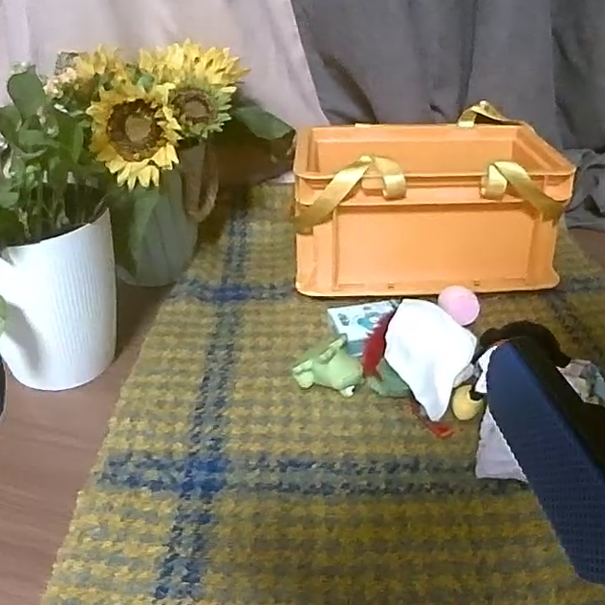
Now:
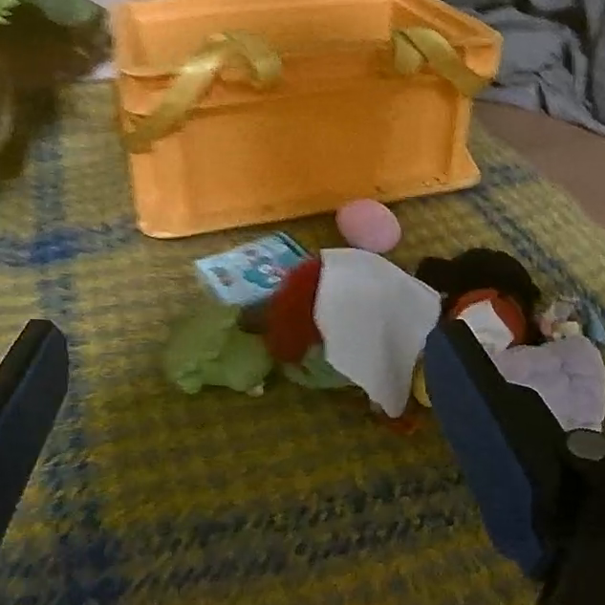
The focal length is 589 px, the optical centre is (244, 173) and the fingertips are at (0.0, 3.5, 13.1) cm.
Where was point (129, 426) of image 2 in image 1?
[257, 400]
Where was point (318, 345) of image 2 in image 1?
[385, 360]
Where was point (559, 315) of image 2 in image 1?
[572, 372]
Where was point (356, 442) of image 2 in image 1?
[405, 434]
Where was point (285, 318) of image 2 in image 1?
[371, 345]
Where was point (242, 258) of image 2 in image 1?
[360, 311]
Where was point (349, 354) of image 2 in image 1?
[405, 368]
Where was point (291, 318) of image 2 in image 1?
[374, 344]
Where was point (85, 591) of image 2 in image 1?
[196, 483]
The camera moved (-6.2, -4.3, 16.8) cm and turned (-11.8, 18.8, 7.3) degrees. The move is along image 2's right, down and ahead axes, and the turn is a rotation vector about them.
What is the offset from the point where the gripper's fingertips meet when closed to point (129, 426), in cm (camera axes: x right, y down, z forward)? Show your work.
Match in image 1: (257, 400)
Lens distortion: significant, but it mostly cancels in the depth
Corrected for the turn = (257, 400) rotated by (11.8, -18.8, -7.3) degrees = (84, 284)
Shift in y = 284 − 426 = -142 px
Pixels from centre = 284 − 173 = 111 px
Depth = (focal length × move down − pixels from centre × move ahead) / shift = (589 × (-4.3) − 111 × 16.8) / (-142) = (-2532.7 − 1864.8) / (-142) = -4397.5 / (-142) = 31.0 cm
Right of the camera ≈ -6.6 cm
Down from the camera ≈ 14.4 cm
Offset = (right, down, depth) − fingertips = (-6.6, 14.4, 31.0) − (0.0, 3.5, 13.1) = (-6.6, 10.9, 17.9) cm
Between the fingers? no
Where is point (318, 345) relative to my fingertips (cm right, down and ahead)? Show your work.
Match in image 1: (385, 360)
Lens distortion: significant, but it mostly cancels in the depth
Corrected for the turn = (385, 360) rotated by (11.8, -18.8, -7.3) degrees = (201, 223)
Shift in y = 223 − 345 = -122 px
Pixels from centre = 223 − 173 = 50 px
Depth = (focal length × move down − pixels from centre × move ahead) / shift = (589 × (-4.3) − 50 × 16.8) / (-122) = (-2532.7 − 840) / (-122) = -3372.7 / (-122) = 27.6 cm
Right of the camera ≈ 3.6 cm
Down from the camera ≈ 8.4 cm
Offset = (right, down, depth) − fingertips = (3.6, 8.4, 27.6) − (0.0, 3.5, 13.1) = (3.6, 4.9, 14.5) cm
Between the fingers? no
